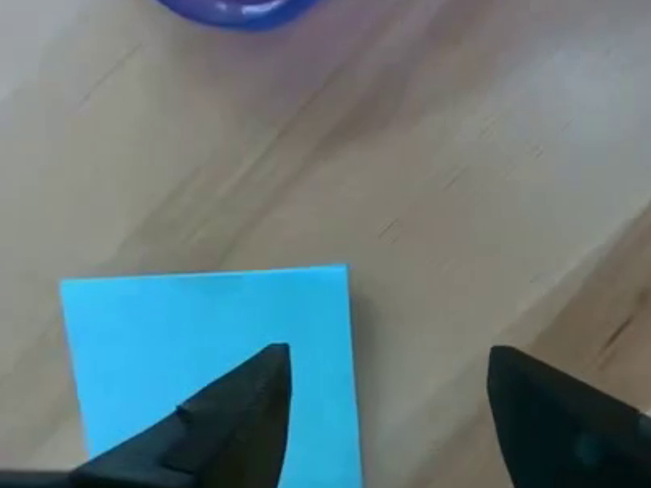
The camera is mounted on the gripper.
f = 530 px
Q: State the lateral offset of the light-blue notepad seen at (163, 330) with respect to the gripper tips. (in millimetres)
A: left 60
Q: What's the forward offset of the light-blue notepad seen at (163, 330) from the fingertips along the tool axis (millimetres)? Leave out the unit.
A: 29
